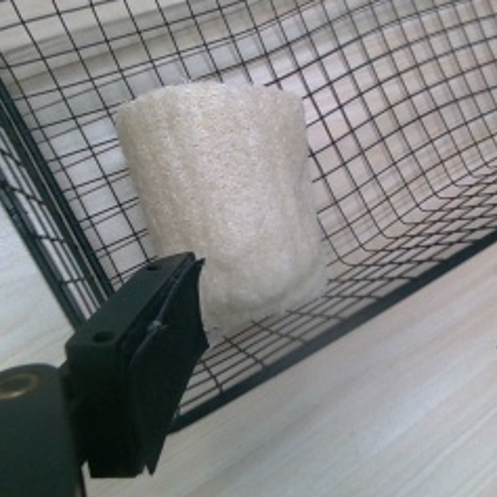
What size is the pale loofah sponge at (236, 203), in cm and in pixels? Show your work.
Actual span ≈ 7.3 cm
Endpoints: (198, 85), (271, 313)
Span in the image = √((271 − 198)² + (313 − 85)²) = 239 px
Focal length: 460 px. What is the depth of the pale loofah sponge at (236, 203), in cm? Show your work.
Distance = focal length × actual span ÷ span in the image = 460 × 7.3 ÷ 239 = 14.1 cm
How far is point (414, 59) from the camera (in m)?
0.242
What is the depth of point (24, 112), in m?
0.176
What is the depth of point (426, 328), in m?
0.237
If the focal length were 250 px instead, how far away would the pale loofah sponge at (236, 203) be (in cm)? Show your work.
Distance = focal length × actual span ÷ span in the image = 250 × 7.3 ÷ 239 = 7.6 cm
